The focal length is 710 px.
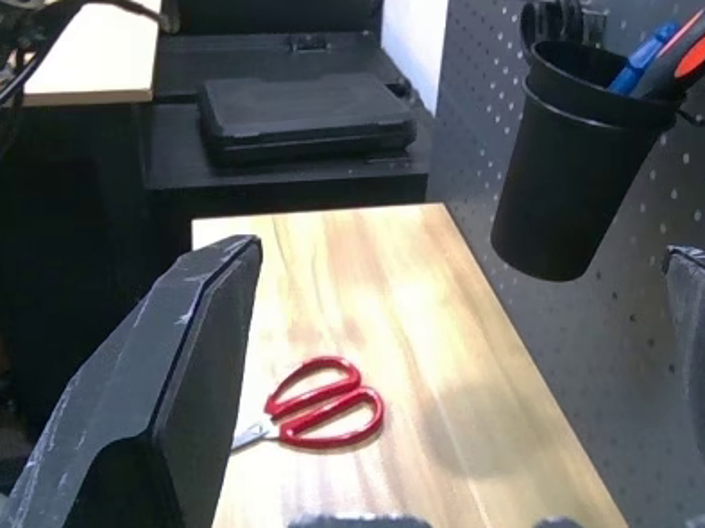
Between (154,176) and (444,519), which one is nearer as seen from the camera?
(444,519)

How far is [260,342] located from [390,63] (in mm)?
1038

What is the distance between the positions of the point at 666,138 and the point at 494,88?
273mm

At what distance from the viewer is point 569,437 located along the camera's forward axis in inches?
21.99

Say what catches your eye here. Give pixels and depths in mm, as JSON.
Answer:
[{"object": "dark side table", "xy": [292, 183], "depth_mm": 1074}]

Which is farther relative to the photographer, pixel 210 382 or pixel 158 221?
pixel 158 221

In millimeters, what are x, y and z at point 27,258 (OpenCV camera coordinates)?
(-462, -9, 1045)

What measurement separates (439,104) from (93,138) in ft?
1.29

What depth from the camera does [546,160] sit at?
35.3cm

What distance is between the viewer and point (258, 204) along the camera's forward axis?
42.54 inches

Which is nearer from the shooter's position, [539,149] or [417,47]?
[539,149]

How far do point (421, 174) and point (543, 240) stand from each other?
0.76 metres

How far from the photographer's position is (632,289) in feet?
1.51

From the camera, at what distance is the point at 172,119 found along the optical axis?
1227mm

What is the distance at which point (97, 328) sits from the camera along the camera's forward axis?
3.712 ft

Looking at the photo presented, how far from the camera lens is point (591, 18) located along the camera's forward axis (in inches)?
18.17

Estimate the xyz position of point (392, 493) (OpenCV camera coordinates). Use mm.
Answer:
(29, 162, 510)

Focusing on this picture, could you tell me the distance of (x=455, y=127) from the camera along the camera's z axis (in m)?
0.79
